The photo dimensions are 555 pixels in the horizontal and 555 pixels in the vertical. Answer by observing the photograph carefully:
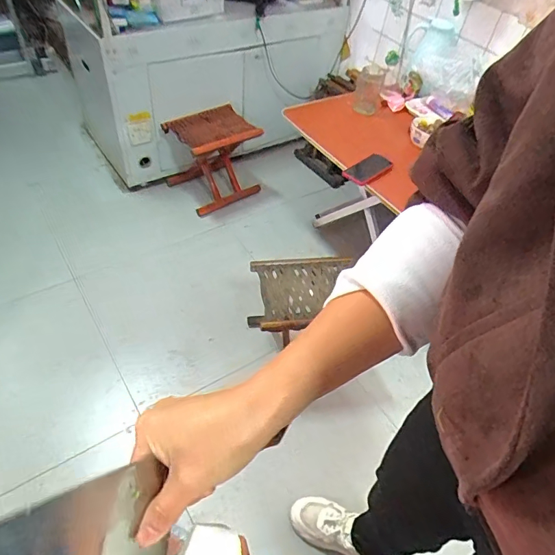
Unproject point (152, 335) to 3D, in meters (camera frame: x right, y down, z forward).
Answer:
(-0.382, 0.177, 1.312)

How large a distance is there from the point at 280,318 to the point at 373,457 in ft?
1.45

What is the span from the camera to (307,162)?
77.70 inches

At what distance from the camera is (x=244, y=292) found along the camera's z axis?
145.1 centimetres

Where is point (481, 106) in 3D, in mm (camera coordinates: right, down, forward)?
(124, -104, 260)

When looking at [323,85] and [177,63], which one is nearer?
[177,63]

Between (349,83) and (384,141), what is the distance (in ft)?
2.05

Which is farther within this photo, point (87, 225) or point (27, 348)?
point (87, 225)

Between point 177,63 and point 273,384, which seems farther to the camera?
point 177,63

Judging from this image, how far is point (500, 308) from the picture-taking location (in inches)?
7.34

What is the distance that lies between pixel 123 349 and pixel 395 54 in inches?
58.36

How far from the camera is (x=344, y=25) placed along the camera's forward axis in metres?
1.86

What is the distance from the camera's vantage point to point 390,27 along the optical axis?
173.8 centimetres

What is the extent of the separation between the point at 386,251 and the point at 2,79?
8.264 feet

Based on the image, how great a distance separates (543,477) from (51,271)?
1560mm

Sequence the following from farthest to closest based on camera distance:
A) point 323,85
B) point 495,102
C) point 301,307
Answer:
point 323,85 > point 301,307 > point 495,102

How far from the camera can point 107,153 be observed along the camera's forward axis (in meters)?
1.90

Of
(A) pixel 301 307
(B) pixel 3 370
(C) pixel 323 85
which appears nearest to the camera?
(A) pixel 301 307

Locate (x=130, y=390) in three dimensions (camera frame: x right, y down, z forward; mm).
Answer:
(-420, 324, 1227)

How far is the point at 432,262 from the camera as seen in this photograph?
0.914ft

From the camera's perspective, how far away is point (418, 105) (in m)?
1.52

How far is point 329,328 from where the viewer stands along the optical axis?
282 millimetres

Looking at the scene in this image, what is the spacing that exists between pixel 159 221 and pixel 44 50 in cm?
152.2
